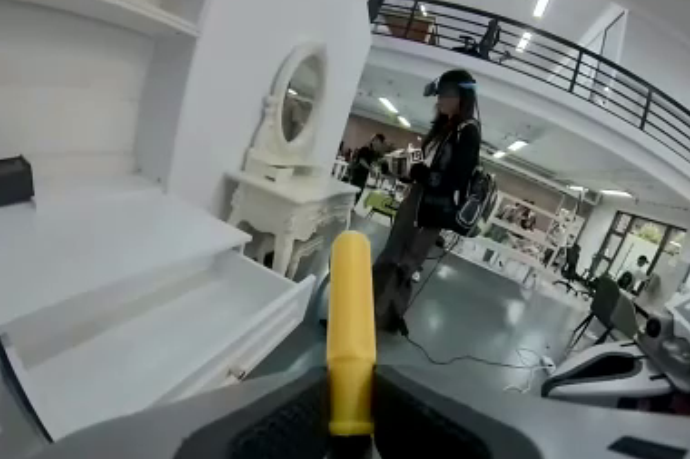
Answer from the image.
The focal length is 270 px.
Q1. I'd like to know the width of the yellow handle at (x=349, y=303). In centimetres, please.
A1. 2.0 centimetres, roughly.

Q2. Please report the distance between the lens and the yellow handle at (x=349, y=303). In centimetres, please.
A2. Close to 11.8 centimetres.

